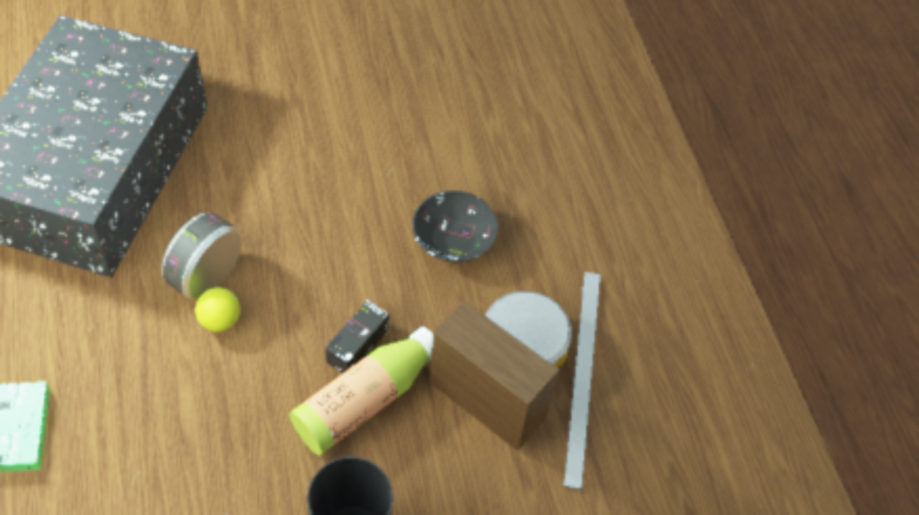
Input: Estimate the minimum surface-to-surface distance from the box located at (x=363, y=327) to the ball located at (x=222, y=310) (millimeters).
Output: 96mm.
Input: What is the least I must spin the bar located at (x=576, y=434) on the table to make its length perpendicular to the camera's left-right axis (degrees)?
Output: 4°.
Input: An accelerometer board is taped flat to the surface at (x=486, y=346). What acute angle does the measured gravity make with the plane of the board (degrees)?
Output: 90°.
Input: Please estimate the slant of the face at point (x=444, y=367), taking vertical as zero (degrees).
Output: 0°.
